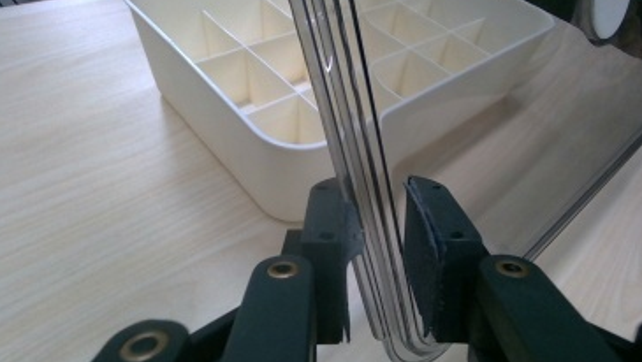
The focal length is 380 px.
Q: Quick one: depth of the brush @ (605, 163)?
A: I'd need a view that shows the brush, and this one doesn't.
Q: Any idea how far the surface at (280, 64) is from the surface at (180, 171)?
A: 12.0cm
Q: Where in the image can you see any tray?
A: (257, 86)
